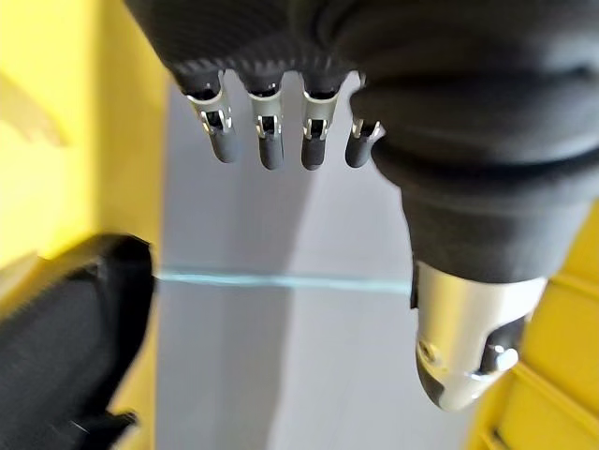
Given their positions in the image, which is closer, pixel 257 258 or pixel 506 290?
pixel 506 290

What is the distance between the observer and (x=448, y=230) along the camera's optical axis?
54 millimetres

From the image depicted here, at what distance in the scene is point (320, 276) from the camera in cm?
78.3

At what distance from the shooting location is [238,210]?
2.289 feet

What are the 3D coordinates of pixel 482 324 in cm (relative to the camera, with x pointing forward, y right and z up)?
(7.0, 4.3, -2.3)

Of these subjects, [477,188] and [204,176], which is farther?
[204,176]

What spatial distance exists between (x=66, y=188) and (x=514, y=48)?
281 mm

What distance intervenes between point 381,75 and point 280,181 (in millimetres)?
657

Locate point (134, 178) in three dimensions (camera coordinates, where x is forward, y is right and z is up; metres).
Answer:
(0.335, -0.209, 0.065)

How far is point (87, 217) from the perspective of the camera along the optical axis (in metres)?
0.248

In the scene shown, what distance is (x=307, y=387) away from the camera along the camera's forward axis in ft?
2.751

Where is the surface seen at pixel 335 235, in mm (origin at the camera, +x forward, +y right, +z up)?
(768, 74, -7)

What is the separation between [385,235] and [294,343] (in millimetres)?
402

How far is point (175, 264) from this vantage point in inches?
27.20

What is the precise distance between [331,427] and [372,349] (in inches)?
11.24

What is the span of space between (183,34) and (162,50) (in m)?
0.012

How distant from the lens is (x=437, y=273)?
0.067 meters

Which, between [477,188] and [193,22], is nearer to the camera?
[477,188]

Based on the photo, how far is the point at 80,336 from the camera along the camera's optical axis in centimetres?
18.8

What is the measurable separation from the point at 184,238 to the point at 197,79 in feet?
2.074

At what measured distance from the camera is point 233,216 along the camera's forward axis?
698 mm

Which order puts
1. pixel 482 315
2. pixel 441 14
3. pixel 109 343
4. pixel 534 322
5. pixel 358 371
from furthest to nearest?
1. pixel 358 371
2. pixel 534 322
3. pixel 109 343
4. pixel 482 315
5. pixel 441 14

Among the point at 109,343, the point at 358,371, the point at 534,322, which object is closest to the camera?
the point at 109,343
